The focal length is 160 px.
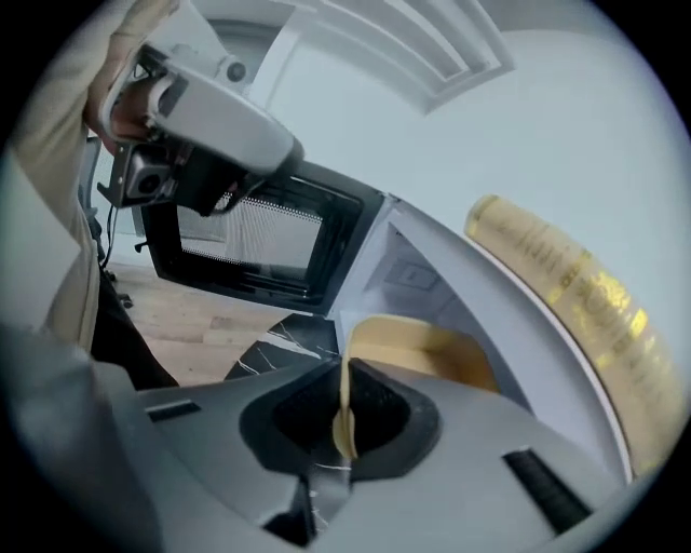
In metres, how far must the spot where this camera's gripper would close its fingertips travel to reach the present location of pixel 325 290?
0.17

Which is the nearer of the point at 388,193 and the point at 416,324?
the point at 416,324

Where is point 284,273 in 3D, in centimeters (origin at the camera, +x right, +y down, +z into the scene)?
(-10.2, -0.4, 25.6)

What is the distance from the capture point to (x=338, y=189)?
0.17 meters

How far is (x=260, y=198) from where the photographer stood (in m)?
0.18

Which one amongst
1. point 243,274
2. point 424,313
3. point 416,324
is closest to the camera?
point 416,324

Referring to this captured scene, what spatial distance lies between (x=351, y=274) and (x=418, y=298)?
0.18m

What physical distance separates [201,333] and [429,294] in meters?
1.11

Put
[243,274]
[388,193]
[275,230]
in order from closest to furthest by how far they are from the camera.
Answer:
1. [388,193]
2. [275,230]
3. [243,274]

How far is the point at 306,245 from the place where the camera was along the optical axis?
23.0cm

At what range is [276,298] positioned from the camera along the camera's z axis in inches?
10.65

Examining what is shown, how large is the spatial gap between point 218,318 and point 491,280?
3.827 ft

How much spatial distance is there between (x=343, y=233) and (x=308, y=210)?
55 mm

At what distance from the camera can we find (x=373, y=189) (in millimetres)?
175

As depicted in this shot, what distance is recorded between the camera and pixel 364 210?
190 mm

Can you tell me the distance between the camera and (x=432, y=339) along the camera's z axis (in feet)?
0.50

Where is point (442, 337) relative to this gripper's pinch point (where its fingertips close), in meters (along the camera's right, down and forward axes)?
(0.107, 0.011, 0.044)

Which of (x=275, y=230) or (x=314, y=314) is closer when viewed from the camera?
(x=275, y=230)

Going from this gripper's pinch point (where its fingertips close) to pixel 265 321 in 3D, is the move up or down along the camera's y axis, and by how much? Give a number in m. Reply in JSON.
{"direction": "down", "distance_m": 0.233}

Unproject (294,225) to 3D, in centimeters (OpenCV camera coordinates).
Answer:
(-7.0, -6.9, 20.7)

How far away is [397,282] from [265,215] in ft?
0.79

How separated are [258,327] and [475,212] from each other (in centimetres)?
108.3

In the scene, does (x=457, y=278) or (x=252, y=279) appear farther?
(x=252, y=279)

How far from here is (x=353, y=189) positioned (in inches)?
6.78

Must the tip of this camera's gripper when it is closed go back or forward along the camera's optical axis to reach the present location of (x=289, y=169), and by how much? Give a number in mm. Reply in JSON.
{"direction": "back", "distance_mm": 41}

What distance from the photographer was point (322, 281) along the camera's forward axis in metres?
0.26

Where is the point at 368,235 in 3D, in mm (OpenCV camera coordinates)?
(30, -54, 213)
